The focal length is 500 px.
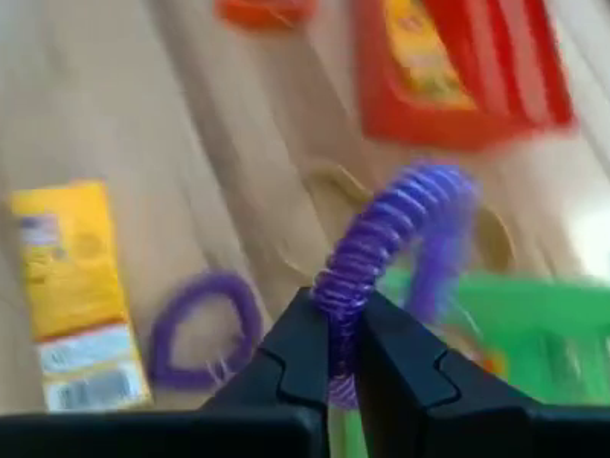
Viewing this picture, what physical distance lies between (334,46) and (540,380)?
0.23 metres

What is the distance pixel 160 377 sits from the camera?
0.681 ft

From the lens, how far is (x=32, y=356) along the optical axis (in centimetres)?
19.8

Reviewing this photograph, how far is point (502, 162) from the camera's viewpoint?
0.32 meters

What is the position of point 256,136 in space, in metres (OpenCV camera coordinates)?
(-0.026, -0.049, 0.263)

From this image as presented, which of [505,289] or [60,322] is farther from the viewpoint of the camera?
[505,289]

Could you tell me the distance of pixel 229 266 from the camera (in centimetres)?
23.6

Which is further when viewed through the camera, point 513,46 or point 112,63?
point 513,46

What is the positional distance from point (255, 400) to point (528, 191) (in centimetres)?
29.8

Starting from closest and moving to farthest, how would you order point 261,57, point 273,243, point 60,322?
point 60,322
point 273,243
point 261,57

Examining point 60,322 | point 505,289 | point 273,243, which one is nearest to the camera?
point 60,322

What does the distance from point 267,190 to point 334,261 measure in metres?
0.17

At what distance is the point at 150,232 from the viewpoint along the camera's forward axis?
0.23 m

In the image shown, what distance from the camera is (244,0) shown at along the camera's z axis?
0.28 metres

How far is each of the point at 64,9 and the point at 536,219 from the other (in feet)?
0.97

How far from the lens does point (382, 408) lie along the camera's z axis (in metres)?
0.08

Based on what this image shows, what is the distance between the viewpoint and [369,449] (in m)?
0.08

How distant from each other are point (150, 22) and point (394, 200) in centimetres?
22.4

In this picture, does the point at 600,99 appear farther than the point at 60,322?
Yes

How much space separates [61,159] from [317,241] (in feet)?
0.42

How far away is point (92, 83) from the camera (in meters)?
0.24

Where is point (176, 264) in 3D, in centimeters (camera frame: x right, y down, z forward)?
(-6.0, 1.6, 22.8)

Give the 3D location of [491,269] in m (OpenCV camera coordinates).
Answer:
(0.106, 0.023, 0.284)
